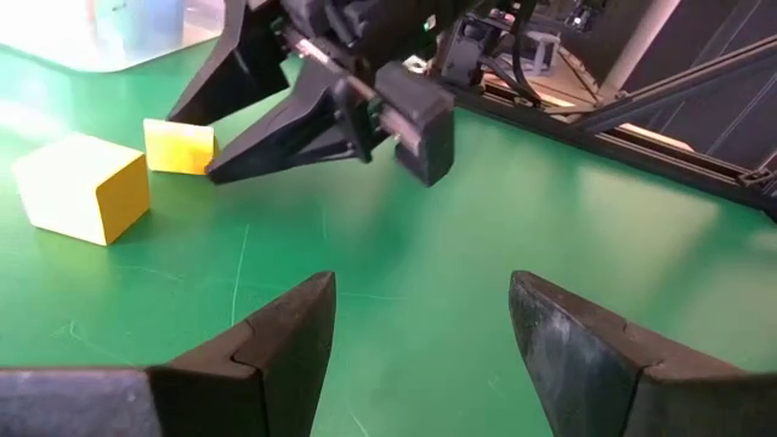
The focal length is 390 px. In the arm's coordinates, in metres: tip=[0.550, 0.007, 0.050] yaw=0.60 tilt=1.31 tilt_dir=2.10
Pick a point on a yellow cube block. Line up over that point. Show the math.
Yellow cube block: at (81, 176)
Where the gripper would land: (381, 393)
Offset right in the image ≈ -0.120 m
Offset up in the image ≈ 0.044 m
Image right, in the arm's axes = (cos(yaw), sin(yaw)) = (cos(0.60), sin(0.60)) = (0.825, 0.565)
Image up, in the arm's axes = (-sin(yaw), cos(yaw)) = (-0.565, 0.825)
Move = offset right × image right + offset up × image up = -0.120 × (0.825, 0.565) + 0.044 × (-0.565, 0.825) = (-0.124, -0.031) m
Target = tip + move = (0.550, 0.007) + (-0.124, -0.031) = (0.426, -0.024) m
Length of the move = √((-0.124)² + (-0.031)²) = 0.128 m
Lined up before moving (within 0.02 m)? 0.128 ≥ 0.02, so no
